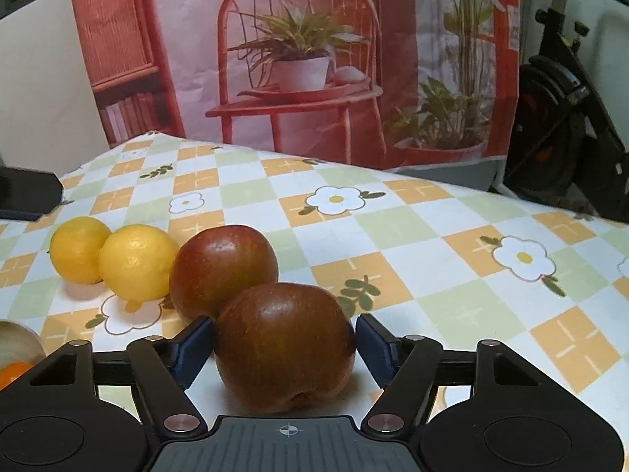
Input: in the frame, does the dark red apple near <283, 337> sit left or right of the orange fruit near <15, 367>? Format: JSON
Output: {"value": "right"}
Input: Is the 30 millimeters opening of the gripper wide enough for the dark red apple? Format: JSON
Output: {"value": false}
